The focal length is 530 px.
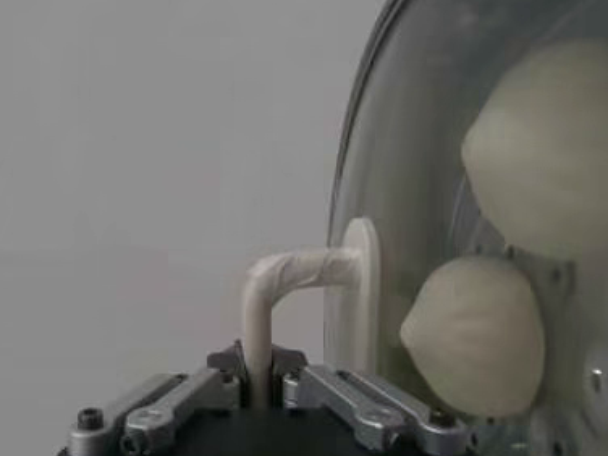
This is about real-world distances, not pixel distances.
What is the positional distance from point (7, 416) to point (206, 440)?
40.3 centimetres

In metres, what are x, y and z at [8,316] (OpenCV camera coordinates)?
(-0.276, 0.083, 0.462)

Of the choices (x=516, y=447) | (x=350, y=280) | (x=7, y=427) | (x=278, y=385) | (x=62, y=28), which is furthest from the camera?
(x=62, y=28)

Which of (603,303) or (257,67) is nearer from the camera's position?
(603,303)

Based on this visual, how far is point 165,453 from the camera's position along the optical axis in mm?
146

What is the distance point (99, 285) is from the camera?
0.485 m

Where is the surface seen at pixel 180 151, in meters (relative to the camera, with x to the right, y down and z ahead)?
(-0.123, -0.076, 0.515)

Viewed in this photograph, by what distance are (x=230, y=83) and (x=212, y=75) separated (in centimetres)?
2.0

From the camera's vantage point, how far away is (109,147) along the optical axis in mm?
497

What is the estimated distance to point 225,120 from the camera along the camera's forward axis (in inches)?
20.85

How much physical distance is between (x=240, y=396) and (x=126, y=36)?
42.5 centimetres

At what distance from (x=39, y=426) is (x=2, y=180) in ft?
0.768

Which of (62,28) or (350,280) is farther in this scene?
(62,28)

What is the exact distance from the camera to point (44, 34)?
0.488 metres

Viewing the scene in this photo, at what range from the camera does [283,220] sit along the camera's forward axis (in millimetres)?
538

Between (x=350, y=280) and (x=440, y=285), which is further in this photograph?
(x=440, y=285)

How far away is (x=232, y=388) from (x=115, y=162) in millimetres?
360

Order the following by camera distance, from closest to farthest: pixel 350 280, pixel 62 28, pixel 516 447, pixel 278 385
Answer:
pixel 278 385
pixel 350 280
pixel 516 447
pixel 62 28

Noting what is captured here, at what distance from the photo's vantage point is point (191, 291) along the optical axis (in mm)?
507

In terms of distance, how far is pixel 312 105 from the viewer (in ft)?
1.821

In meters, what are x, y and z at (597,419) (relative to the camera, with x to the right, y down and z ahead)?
(0.108, 0.072, 0.215)

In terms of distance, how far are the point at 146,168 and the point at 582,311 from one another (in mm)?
394

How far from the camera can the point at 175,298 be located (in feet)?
1.648
